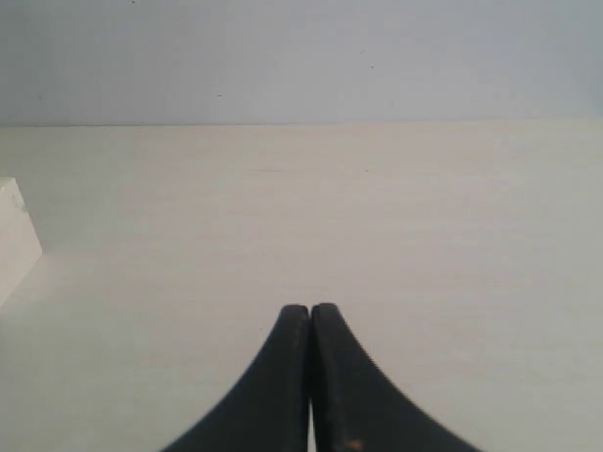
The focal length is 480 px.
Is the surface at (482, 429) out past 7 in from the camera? yes
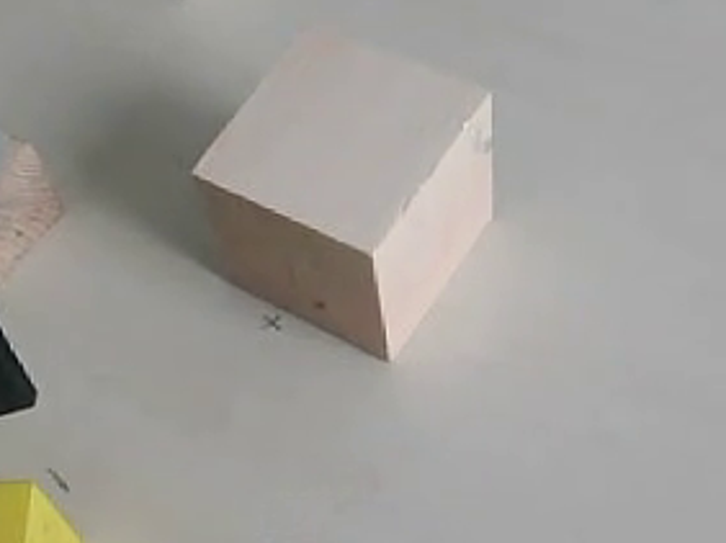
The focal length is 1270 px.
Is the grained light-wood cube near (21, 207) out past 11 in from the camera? yes
